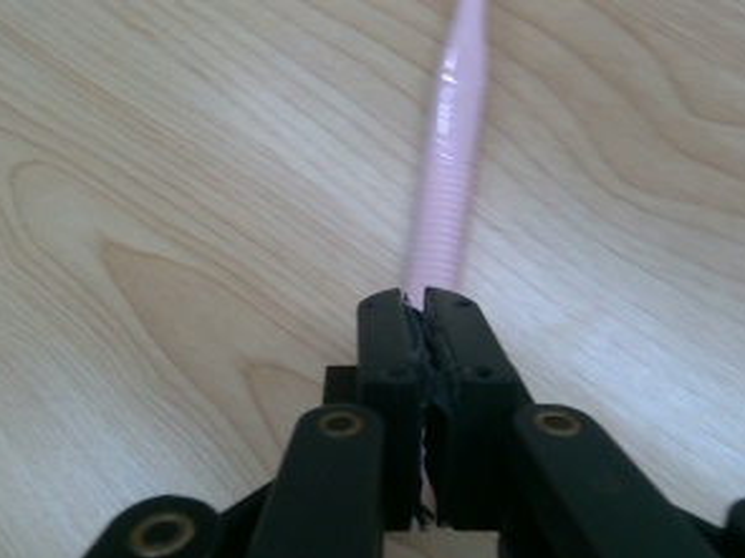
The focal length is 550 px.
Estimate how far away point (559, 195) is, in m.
0.137
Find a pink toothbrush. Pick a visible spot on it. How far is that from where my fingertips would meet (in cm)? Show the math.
Where the fingertips would meet: at (408, 334), depth ≈ 11.2 cm
Pink toothbrush: at (445, 175), depth ≈ 13.9 cm
Ahead = object depth − fingertip depth = 13.9 − 11.2 = 2.7 cm
Right of the fingertips ≈ 1.2 cm
Down from the fingertips ≈ -3.9 cm
Straight-line distance = √(ahead² + right² + down²) = √(2.7² + 1.2² + (-3.9)²) = 4.9 cm
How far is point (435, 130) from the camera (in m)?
0.143
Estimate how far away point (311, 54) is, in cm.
15.8
